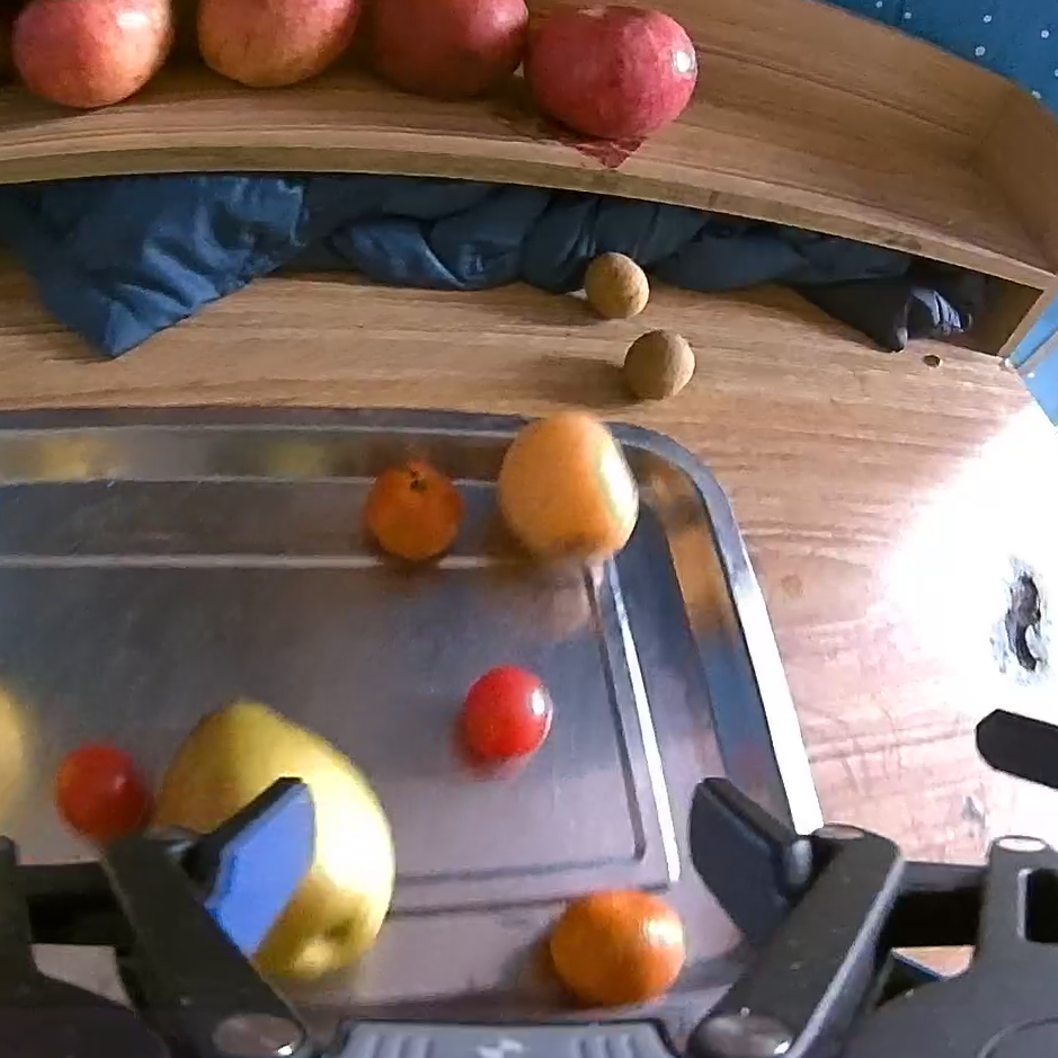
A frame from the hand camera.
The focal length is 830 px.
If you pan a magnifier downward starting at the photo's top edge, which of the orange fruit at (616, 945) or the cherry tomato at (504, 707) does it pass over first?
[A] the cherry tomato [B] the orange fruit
A
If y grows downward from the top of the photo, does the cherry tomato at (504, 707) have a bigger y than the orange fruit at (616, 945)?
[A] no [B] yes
A
